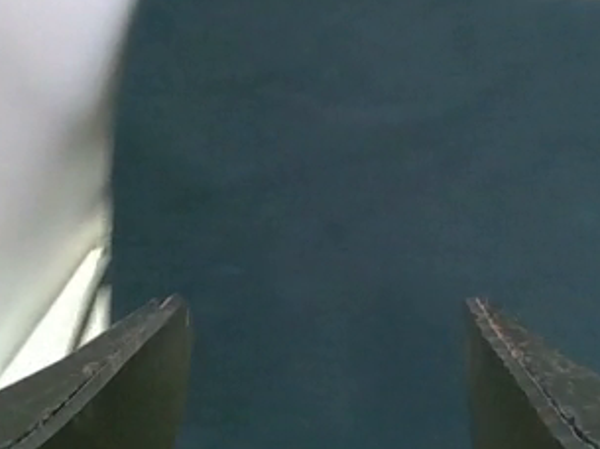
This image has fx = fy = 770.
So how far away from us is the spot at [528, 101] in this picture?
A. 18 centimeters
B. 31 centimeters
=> B.
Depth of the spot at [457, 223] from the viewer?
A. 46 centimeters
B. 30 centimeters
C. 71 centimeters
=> B.
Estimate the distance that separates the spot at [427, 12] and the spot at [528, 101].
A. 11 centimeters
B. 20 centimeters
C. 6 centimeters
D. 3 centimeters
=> C.
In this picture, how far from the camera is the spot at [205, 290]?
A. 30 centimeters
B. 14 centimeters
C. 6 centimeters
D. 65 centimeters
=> A.
